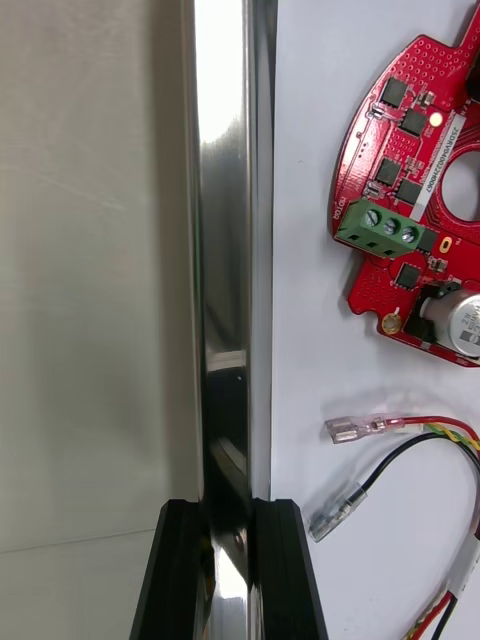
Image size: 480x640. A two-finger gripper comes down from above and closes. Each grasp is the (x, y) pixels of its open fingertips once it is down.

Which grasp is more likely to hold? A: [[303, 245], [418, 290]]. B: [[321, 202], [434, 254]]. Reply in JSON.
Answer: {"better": "B", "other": "slips"}

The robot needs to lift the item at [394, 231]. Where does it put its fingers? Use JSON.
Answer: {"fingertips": [[328, 171], [425, 277]]}

